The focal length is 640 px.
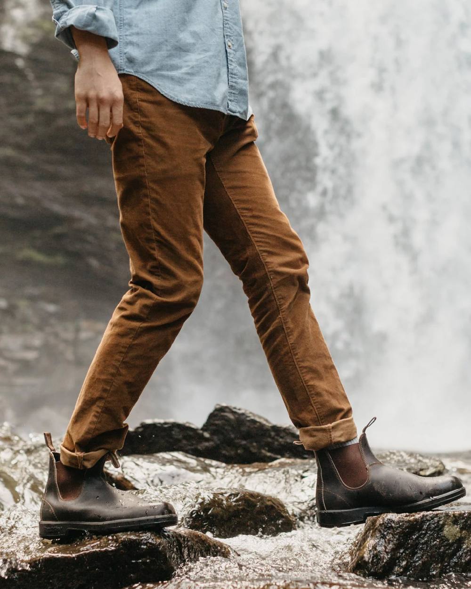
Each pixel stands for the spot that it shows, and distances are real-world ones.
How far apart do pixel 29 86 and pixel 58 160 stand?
1.36m

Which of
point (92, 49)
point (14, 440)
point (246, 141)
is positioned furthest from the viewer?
point (14, 440)

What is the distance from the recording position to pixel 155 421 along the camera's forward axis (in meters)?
4.16

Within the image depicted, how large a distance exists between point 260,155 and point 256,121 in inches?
437

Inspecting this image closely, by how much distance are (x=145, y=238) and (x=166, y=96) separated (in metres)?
0.34

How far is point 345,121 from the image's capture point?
11.8 meters

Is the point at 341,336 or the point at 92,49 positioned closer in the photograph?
the point at 92,49

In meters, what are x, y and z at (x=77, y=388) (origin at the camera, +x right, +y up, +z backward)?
(-2.95, -1.76, -12.03)

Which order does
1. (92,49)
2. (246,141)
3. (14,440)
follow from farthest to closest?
(14,440), (246,141), (92,49)

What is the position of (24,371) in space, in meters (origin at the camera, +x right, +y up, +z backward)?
(-3.98, -1.45, -12.15)

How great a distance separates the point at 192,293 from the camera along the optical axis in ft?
5.27

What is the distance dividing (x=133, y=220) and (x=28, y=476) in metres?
2.28

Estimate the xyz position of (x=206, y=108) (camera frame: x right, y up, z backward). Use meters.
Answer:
(-0.07, 0.46, -1.58)

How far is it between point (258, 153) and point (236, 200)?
19cm

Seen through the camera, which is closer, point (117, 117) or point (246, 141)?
point (117, 117)

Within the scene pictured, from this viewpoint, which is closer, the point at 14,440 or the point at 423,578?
the point at 423,578

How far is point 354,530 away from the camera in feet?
7.35

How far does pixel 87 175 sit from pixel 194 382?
14.5 feet

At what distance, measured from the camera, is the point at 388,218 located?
11344 mm

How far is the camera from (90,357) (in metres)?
12.4

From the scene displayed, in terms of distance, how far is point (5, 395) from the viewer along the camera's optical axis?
469 inches

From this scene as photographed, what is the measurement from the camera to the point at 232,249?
1.71 m

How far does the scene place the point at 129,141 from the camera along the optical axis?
154 centimetres
